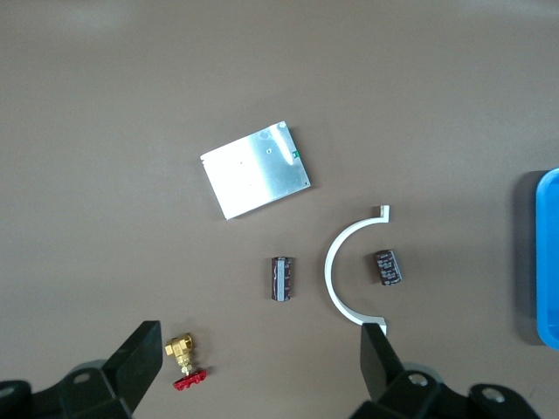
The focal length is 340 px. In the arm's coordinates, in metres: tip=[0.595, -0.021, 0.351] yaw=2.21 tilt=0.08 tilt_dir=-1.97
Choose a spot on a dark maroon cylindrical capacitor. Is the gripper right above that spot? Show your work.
Dark maroon cylindrical capacitor: at (280, 264)
Spot straight below the gripper: (285, 248)
Gap right in the picture ≈ -0.006 m
Gap up in the picture ≈ -0.020 m
Picture right, in the arm's axes = (cos(yaw), sin(yaw)) = (cos(2.21), sin(2.21)) = (-0.597, 0.803)
Picture up, in the arm's axes = (-sin(yaw), cos(yaw)) = (-0.803, -0.597)
Move = gap right × picture right + gap up × picture up = -0.006 × (-0.597, 0.803) + (-0.020) × (-0.803, -0.597) = (0.020, 0.007) m
Target = tip + move = (0.595, -0.021) + (0.020, 0.007) = (0.615, -0.014) m
Distance to move = √(0.020² + 0.007²) = 0.021 m
Lined up (within 0.02 m)? 0.021 ≥ 0.02, so no
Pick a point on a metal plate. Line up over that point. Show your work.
Metal plate: at (255, 170)
Spot straight below the gripper: (285, 248)
Gap right in the picture ≈ -0.038 m
Gap up in the picture ≈ 0.116 m
Picture right, in the arm's axes = (cos(yaw), sin(yaw)) = (cos(2.21), sin(2.21)) = (-0.597, 0.803)
Picture up, in the arm's axes = (-sin(yaw), cos(yaw)) = (-0.803, -0.597)
Move = gap right × picture right + gap up × picture up = -0.038 × (-0.597, 0.803) + 0.116 × (-0.803, -0.597) = (-0.070, -0.100) m
Target = tip + move = (0.595, -0.021) + (-0.070, -0.100) = (0.525, -0.121) m
Distance to move = √((-0.070)² + (-0.100)²) = 0.122 m
Lined up to begin with (within 0.02 m)? 0.122 ≥ 0.02, so no
